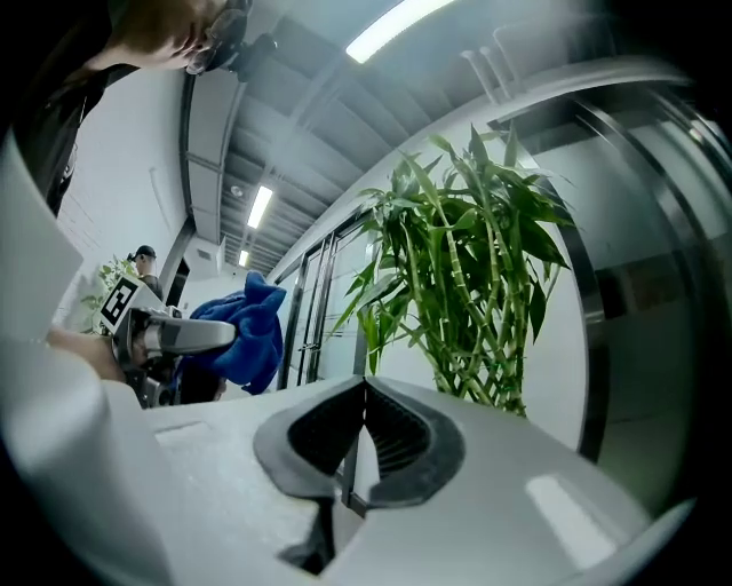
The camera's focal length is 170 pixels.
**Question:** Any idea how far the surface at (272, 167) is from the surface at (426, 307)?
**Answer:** 290 centimeters

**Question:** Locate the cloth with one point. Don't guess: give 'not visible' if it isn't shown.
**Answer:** (241, 325)

